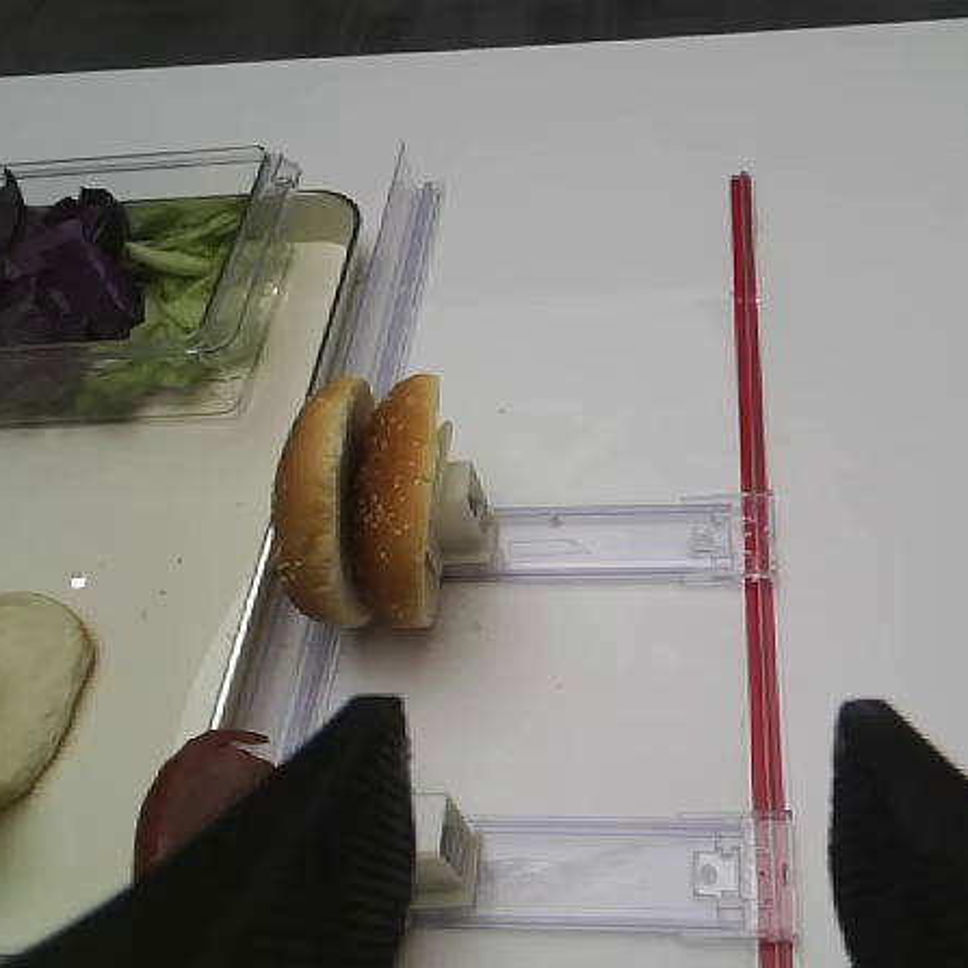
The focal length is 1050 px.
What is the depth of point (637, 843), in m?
0.343
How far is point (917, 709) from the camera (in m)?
0.363
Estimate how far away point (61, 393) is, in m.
0.463
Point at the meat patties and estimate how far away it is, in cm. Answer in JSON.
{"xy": [195, 791], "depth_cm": 30.4}
